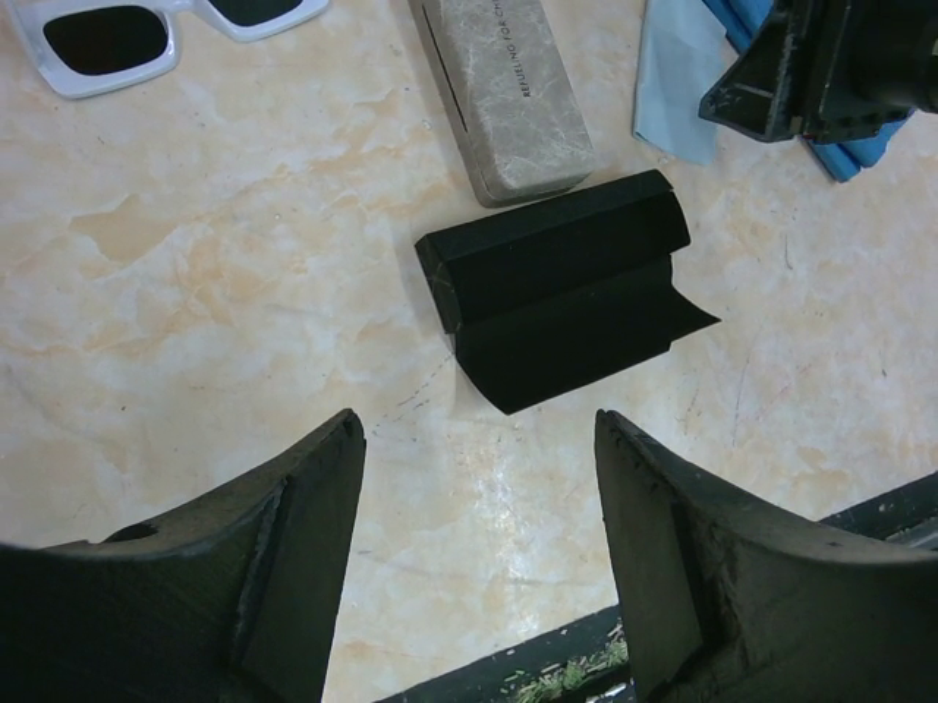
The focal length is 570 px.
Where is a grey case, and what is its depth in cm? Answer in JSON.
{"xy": [516, 117], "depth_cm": 31.0}
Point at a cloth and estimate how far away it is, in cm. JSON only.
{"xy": [844, 160], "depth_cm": 43.6}
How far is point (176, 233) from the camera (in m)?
0.271
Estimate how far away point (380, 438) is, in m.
0.292
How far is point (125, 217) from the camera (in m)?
0.264
